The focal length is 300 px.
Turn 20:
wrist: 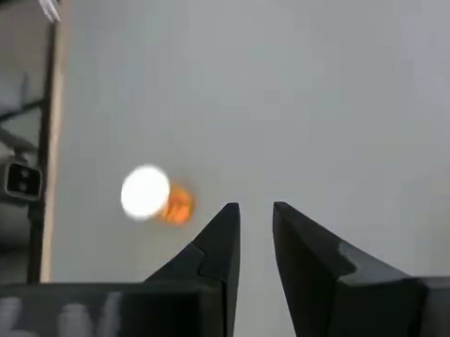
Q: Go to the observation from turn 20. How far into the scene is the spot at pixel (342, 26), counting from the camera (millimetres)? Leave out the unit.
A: 347
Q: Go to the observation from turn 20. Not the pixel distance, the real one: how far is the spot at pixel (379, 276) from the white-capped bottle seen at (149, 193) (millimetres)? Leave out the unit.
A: 250
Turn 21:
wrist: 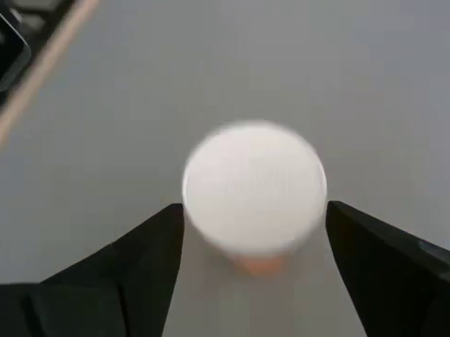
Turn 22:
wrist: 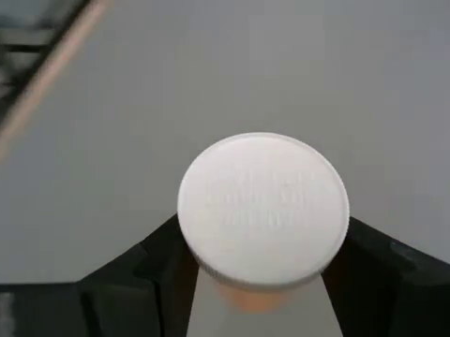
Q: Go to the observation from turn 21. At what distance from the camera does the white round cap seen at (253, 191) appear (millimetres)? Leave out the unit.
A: 105
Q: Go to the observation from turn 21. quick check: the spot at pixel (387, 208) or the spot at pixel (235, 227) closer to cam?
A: spot at pixel (235, 227)
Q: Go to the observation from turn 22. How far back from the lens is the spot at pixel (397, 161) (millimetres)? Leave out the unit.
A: 200
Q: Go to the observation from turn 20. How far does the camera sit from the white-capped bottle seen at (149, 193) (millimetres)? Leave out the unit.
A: 287
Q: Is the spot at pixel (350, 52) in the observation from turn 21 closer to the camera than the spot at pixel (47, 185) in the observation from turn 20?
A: yes
